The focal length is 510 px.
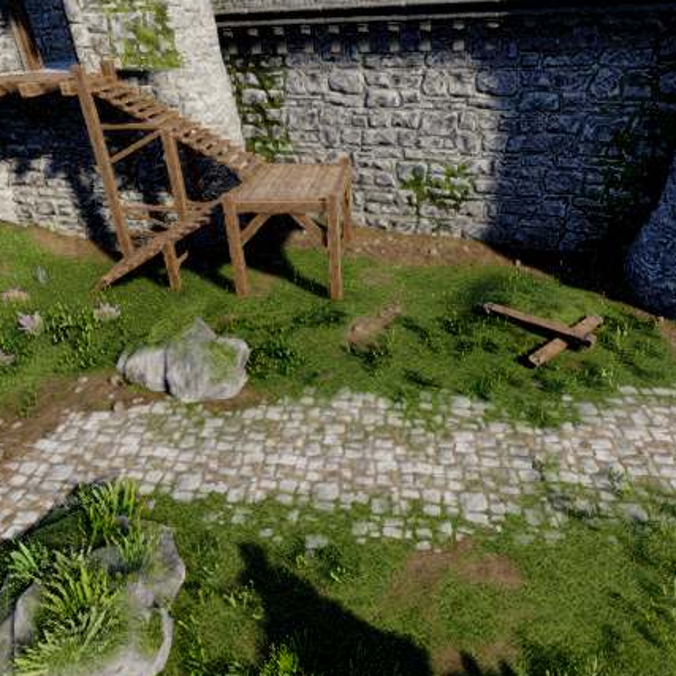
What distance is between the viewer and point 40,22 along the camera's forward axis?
2020 cm

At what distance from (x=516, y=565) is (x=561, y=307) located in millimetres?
8251

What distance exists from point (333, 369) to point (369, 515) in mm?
4313

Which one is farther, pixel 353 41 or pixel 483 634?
pixel 353 41

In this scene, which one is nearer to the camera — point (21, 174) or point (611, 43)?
point (611, 43)

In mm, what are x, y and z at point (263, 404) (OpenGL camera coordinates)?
(-1767, -1549, -12024)

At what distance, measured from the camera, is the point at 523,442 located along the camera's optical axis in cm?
1081

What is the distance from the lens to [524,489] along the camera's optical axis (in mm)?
9806

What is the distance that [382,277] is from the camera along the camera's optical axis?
16857 millimetres

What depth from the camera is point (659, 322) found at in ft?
47.3

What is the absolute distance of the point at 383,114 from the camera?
17.2 meters

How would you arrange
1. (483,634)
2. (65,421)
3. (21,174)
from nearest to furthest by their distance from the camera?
(483,634), (65,421), (21,174)

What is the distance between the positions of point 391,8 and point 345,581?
1545 cm

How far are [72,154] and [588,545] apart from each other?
779 inches

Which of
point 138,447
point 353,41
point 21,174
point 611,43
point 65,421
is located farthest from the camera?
point 21,174

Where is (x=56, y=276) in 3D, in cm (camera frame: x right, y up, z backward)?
(-999, 221, -1771)

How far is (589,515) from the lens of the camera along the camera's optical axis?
29.6 ft

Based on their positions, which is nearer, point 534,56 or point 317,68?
point 534,56

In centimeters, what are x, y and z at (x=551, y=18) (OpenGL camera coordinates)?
(607, 911, -1410)

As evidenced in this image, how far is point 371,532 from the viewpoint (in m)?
9.15

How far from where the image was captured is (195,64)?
16.1m

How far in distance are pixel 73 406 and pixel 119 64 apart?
1126 centimetres

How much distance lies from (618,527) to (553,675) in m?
3.08
